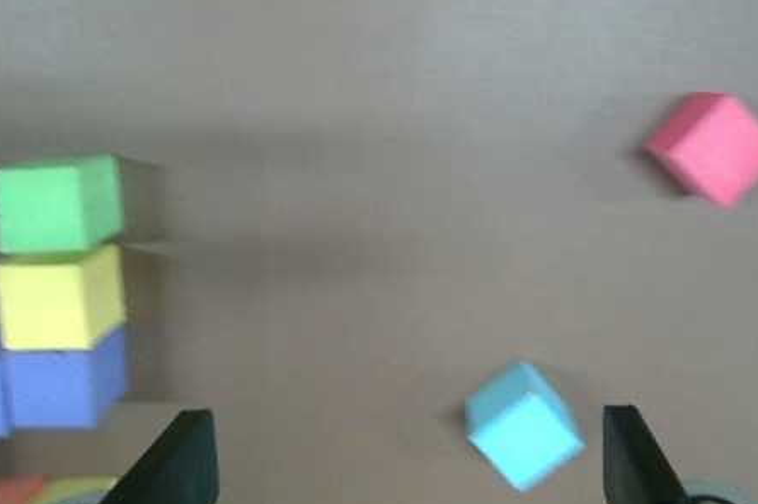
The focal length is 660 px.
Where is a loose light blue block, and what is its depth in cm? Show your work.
Location: (522, 428)
Endpoints: (488, 383), (555, 469)
Size in the image = sqrt((555 - 488)**2 + (469 - 383)**2) = 109 px
True size ~ 8.3 cm
Distance = focal length * true size / size in the image = 660 * 8.3 / 109 = 50.3 cm
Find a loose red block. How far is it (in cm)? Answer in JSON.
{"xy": [716, 147], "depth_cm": 46.7}
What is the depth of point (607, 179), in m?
0.527
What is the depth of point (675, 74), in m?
0.516
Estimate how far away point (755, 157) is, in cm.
46.9
